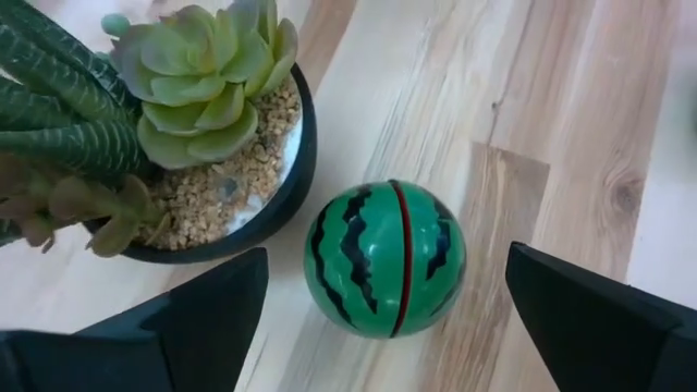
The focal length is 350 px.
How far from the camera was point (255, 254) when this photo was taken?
0.100m

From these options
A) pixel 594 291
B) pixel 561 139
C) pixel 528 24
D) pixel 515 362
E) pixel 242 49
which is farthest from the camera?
pixel 528 24

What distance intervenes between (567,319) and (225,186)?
110mm

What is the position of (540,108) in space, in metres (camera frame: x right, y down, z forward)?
(0.101, -0.049, 0.187)

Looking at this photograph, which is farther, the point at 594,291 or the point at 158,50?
the point at 158,50

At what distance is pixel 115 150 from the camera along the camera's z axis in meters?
0.109

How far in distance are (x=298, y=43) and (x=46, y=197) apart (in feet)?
0.521

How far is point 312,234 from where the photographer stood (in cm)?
13.2

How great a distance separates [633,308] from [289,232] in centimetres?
14.4

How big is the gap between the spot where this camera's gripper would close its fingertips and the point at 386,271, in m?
0.007

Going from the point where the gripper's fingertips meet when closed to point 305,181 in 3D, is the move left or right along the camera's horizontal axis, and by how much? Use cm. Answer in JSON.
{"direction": "left", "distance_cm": 2.9}

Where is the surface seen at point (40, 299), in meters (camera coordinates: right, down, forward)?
(-0.163, 0.053, 0.183)

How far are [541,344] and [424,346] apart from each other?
0.080m

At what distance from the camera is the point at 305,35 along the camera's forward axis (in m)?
0.214

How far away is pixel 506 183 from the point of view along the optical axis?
0.178 meters

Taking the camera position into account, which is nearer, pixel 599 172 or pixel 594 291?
pixel 594 291

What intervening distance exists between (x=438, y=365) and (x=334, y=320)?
63 mm

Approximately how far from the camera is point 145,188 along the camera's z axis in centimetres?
11.5

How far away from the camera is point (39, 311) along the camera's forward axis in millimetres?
182

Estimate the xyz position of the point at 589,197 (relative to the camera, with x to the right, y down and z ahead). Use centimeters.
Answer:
(11.7, -0.1, 17.2)

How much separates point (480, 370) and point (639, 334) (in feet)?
0.355

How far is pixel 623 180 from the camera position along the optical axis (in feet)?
0.568

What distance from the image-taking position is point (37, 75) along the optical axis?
9.8cm

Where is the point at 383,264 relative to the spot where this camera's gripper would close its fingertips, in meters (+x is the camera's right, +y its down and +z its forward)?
(0.000, 0.002, 0.005)

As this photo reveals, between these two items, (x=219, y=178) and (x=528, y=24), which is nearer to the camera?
(x=219, y=178)

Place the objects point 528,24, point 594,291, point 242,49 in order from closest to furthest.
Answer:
point 594,291, point 242,49, point 528,24

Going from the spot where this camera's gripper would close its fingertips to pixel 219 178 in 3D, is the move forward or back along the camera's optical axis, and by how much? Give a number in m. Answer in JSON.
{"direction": "forward", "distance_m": 0.018}
